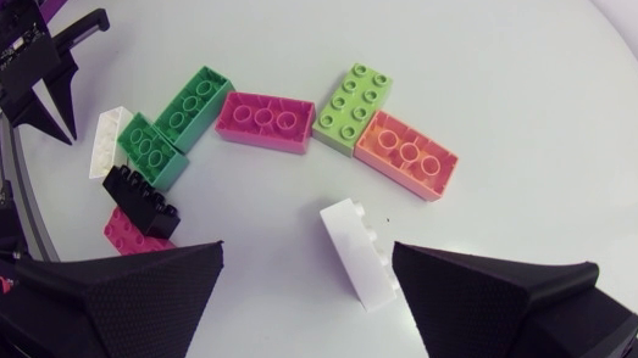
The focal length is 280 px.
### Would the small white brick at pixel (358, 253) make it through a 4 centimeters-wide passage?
Yes

